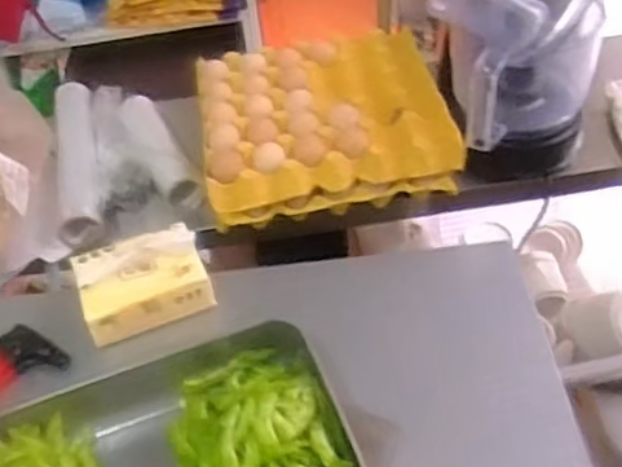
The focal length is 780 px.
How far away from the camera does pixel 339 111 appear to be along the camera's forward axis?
0.914 m

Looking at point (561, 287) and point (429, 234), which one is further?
point (429, 234)

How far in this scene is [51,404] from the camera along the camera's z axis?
0.682 m

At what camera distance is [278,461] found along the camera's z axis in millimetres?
596

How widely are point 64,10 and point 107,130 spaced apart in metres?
0.752

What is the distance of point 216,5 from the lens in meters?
1.665

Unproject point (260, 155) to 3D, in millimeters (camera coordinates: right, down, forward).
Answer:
(-58, -89, 889)

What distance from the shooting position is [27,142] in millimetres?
980

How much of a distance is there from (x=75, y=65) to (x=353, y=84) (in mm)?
1414

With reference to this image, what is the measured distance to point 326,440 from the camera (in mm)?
617

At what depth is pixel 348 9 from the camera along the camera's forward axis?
5.468 feet

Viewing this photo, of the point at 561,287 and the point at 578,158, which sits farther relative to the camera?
the point at 561,287

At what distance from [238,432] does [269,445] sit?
3.1 centimetres

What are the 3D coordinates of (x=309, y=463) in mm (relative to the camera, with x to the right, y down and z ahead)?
(-1, 177, 606)

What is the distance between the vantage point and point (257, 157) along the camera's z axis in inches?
35.03

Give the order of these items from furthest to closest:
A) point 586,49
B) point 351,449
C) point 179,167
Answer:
point 179,167, point 586,49, point 351,449

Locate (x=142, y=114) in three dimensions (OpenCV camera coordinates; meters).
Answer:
(-0.223, -0.158, 1.030)

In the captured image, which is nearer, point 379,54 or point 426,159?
point 426,159

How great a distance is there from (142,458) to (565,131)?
0.611 m

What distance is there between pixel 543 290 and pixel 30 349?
83.1 cm

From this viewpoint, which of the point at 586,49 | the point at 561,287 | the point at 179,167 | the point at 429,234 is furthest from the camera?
the point at 429,234

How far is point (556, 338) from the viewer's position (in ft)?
4.016

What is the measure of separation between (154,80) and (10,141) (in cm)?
127.2
